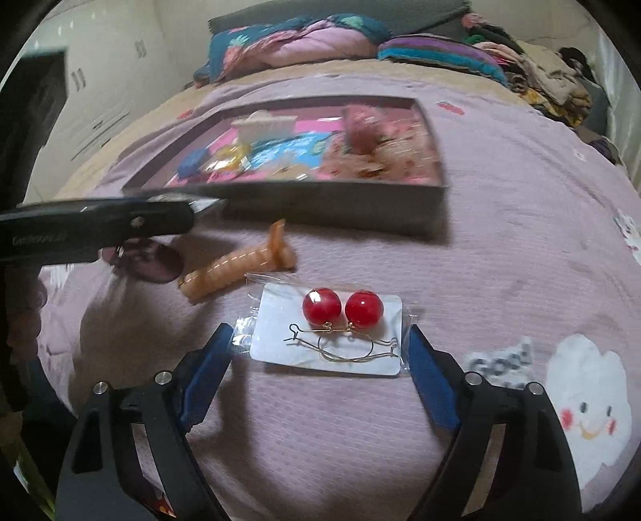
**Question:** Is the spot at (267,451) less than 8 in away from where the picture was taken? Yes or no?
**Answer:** Yes.

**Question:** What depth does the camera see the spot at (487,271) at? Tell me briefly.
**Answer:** About 5.0 in from the camera.

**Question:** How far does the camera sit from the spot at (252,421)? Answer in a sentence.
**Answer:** I'd estimate 3.8 in.

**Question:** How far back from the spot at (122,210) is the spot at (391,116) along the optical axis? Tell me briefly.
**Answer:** About 7.6 in.

